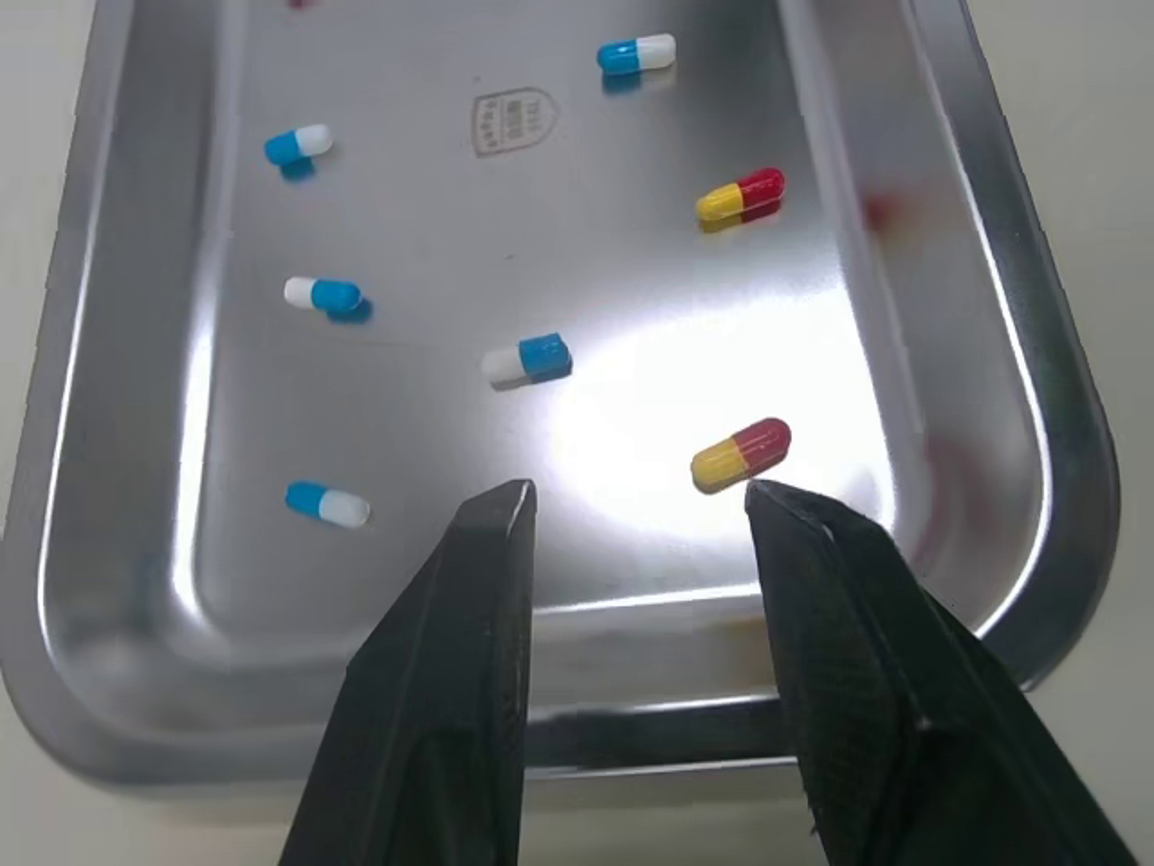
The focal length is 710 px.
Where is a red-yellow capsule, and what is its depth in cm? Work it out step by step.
Location: (740, 457)
Edges: (692, 481), (790, 431)
Span in the image = √((790 - 692)² + (481 - 431)²) = 110 px
True span ≈ 2.2 cm
Depth = focal length × true span / span in the image = 710 × 2.2 / 110 = 14.2 cm
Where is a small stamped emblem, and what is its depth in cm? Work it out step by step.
Location: (509, 123)
Edges: (473, 128), (555, 113)
Span in the image = √((555 - 473)² + (128 - 113)²) = 83 px
True span ≈ 2.2 cm
Depth = focal length × true span / span in the image = 710 × 2.2 / 83 = 18.8 cm
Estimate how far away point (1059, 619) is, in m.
0.105
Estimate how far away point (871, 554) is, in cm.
7.3
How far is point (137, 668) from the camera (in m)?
0.145
